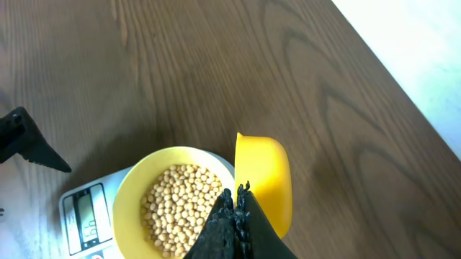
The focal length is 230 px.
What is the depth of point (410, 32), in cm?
30.1
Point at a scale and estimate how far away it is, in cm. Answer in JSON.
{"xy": [87, 201], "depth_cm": 28.4}
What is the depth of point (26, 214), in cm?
29.9
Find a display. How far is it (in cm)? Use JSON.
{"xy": [88, 231], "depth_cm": 27.3}
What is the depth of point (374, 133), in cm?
32.2
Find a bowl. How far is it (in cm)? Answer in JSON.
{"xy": [137, 248], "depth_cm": 22.5}
